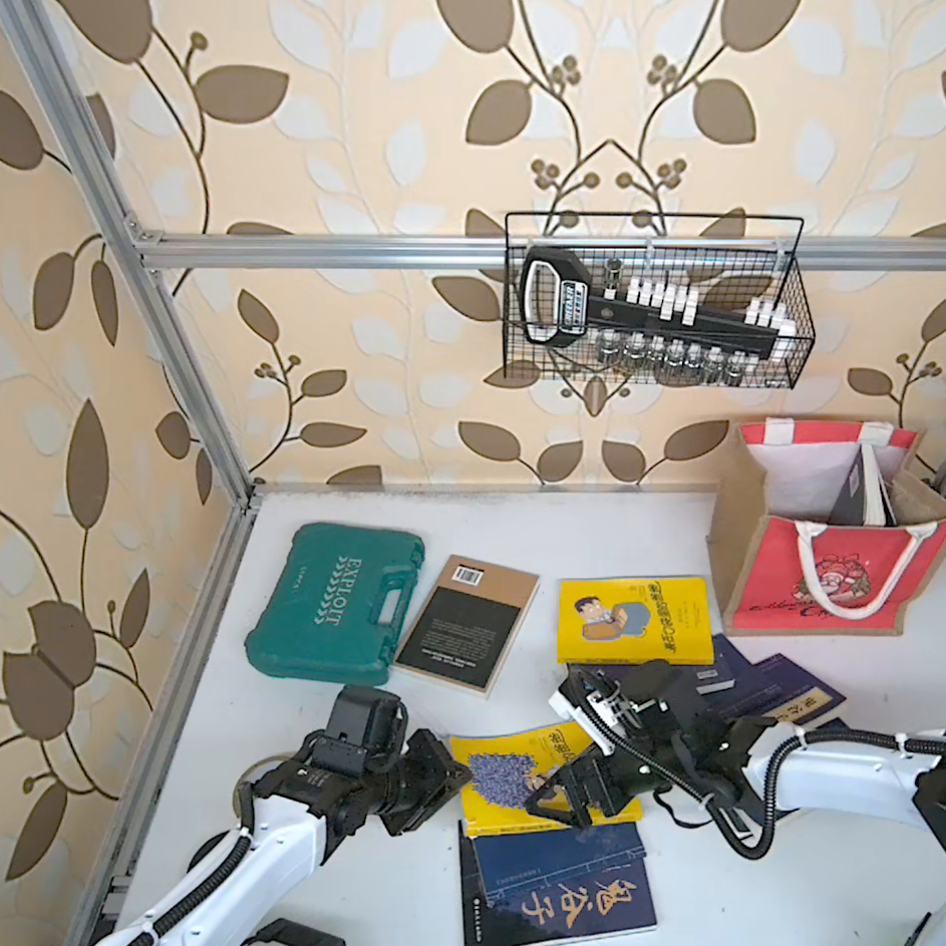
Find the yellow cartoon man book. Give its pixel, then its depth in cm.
(601, 620), 102.4 cm
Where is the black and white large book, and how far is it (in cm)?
(868, 500), 92.2 cm
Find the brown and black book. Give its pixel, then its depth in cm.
(462, 638), 102.3 cm
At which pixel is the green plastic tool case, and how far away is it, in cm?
(336, 610), 100.8 cm
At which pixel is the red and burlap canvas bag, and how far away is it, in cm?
(829, 527), 86.7 cm
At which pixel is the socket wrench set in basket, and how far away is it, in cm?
(641, 330), 88.0 cm
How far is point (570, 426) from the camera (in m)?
1.154
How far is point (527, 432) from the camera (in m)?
1.168
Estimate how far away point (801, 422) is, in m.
0.981
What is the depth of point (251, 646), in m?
0.979
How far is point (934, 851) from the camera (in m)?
0.486
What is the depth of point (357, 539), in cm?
109.3
